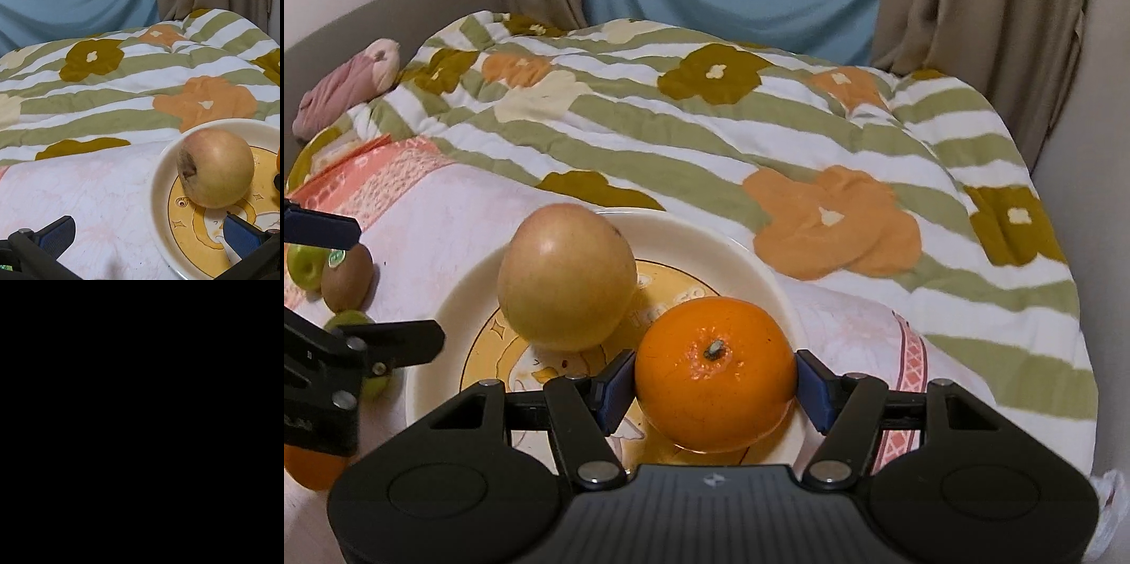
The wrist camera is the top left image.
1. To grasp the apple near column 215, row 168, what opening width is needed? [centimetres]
6.9 cm
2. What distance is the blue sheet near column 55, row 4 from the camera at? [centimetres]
107.3 cm
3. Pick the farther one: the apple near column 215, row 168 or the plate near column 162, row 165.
the plate
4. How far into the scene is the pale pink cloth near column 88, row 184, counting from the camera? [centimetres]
27.2 cm
